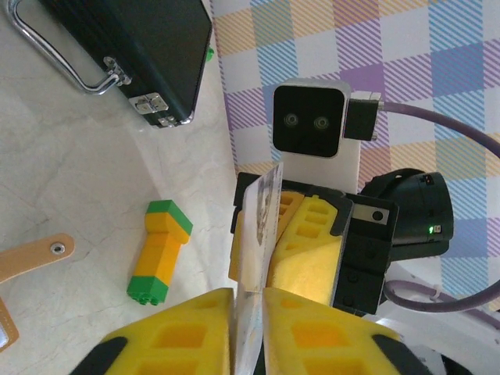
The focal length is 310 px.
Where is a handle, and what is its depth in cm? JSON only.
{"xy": [19, 259], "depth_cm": 22.5}
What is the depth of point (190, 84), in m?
0.393
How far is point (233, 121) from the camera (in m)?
0.756
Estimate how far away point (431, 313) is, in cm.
30.0
